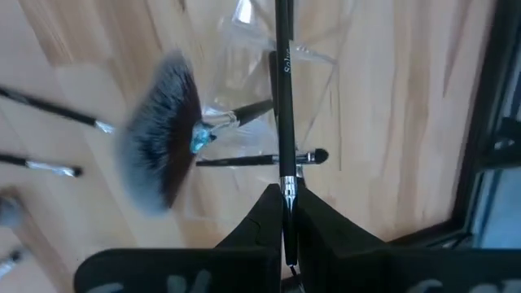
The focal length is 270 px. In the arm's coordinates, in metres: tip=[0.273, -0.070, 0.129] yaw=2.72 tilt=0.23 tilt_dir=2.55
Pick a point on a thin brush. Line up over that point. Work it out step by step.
Thin brush: pixel (29, 102)
Where the gripper would land: (237, 107)
Gap right in the picture ≈ -0.156 m
Gap up in the picture ≈ 0.013 m
Picture right, in the arm's axes = (cos(yaw), sin(yaw)) = (cos(2.72), sin(2.72)) = (-0.912, 0.409)
Picture up, in the arm's axes = (-sin(yaw), cos(yaw)) = (-0.409, -0.912)
Move = gap right × picture right + gap up × picture up = -0.156 × (-0.912, 0.409) + 0.013 × (-0.409, -0.912) = (0.137, -0.076) m
Goal = tip + move = (0.273, -0.070) + (0.137, -0.076) = (0.410, -0.146) m
Length of the move = √(0.137² + (-0.076)²) = 0.157 m
Lined up already (within 0.02 m)? 0.157 ≥ 0.02, so no
